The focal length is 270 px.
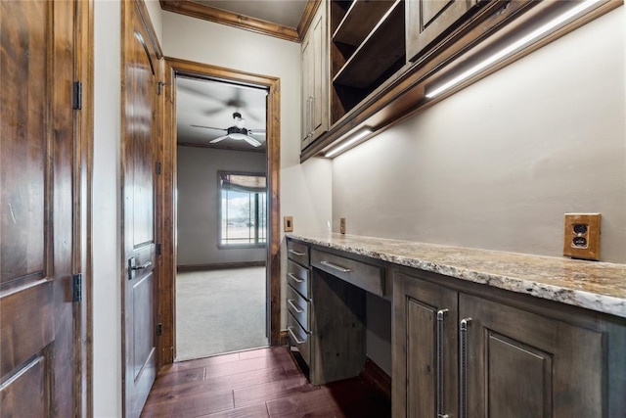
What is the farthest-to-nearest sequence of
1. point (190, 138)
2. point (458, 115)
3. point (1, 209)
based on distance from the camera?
point (190, 138), point (458, 115), point (1, 209)

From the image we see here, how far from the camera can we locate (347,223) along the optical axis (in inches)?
89.7

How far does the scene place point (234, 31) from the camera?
2346 millimetres

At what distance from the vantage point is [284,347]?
2.36 metres

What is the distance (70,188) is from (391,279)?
1.17m

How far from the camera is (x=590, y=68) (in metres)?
0.83

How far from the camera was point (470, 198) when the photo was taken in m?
1.21

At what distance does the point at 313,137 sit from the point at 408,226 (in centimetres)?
102

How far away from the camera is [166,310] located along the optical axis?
2.10m

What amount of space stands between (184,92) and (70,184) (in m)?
3.08

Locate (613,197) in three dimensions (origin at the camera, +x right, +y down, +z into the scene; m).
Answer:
(0.86, -0.03, 0.77)

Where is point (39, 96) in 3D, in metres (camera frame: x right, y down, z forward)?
(-0.82, -0.34, 0.80)

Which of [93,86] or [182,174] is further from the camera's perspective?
[182,174]

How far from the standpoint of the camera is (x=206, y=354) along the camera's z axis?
7.32ft

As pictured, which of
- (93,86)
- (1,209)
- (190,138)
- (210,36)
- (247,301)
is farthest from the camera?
(190,138)

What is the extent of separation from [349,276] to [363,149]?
44.0 inches

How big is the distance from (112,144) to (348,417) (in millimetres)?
1855

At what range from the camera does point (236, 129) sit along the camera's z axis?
4.16 metres

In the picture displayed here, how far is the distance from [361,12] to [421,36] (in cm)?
77

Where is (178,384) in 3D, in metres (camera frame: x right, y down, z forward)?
(-0.92, 1.20, 1.83)

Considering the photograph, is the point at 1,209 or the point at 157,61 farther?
the point at 157,61

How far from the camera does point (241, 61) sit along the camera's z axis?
7.75ft

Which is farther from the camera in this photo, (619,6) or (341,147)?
(341,147)
